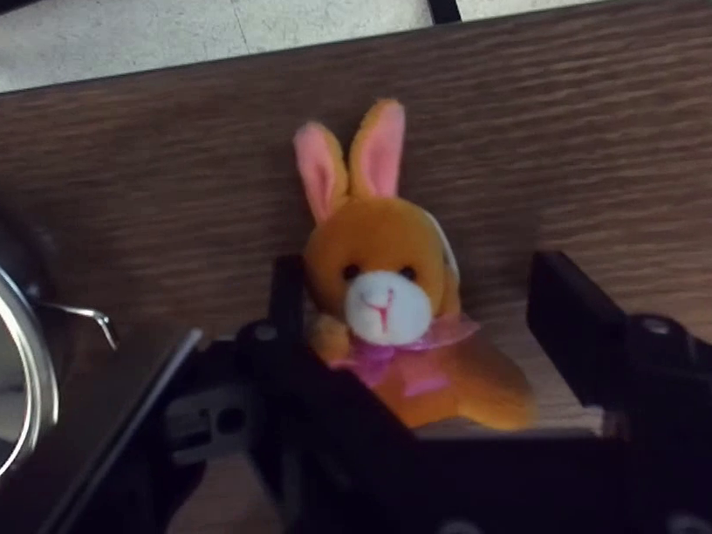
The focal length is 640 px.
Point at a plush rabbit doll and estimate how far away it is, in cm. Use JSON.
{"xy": [396, 334], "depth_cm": 14.4}
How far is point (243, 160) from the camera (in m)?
0.176
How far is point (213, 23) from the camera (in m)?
0.837
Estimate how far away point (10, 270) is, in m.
0.165
